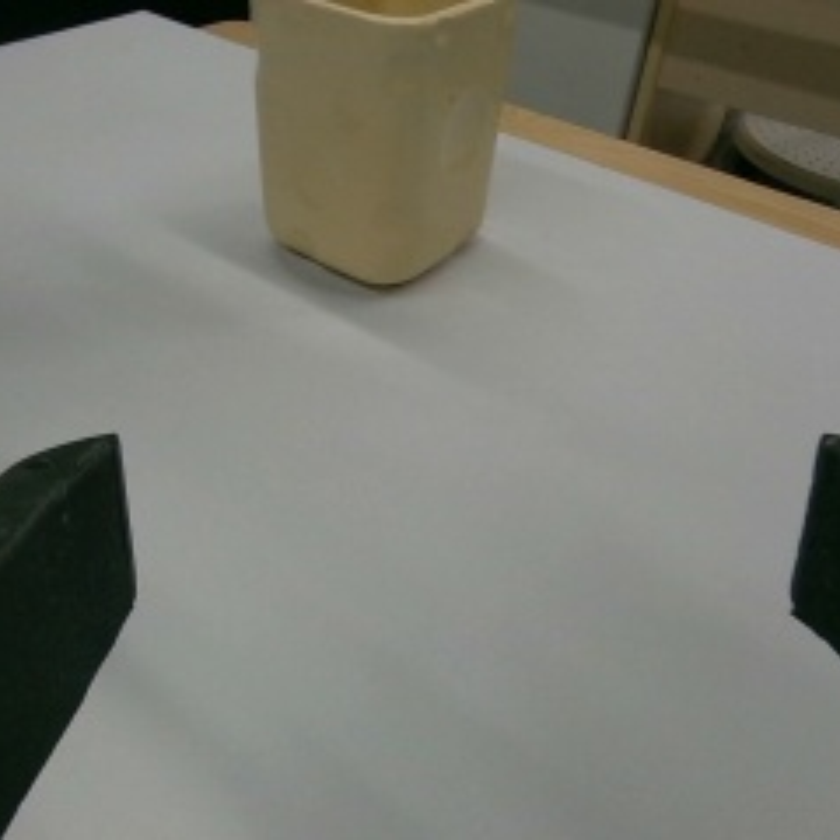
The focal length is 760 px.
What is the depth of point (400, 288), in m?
0.328
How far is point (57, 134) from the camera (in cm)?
42.8
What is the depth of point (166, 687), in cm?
19.1
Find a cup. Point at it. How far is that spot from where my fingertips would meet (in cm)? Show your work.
Where the fingertips would meet: pixel (454, 463), depth ≈ 11.2 cm
Cup: pixel (383, 71), depth ≈ 25.9 cm
Forward = object depth − fingertip depth = 25.9 − 11.2 = 14.7 cm
Right of the fingertips ≈ -1.3 cm
Down from the fingertips ≈ -12.5 cm
Total distance = √(forward² + right² + down²) = √(14.7² + (-1.3)² + (-12.5)²) = 19.3 cm
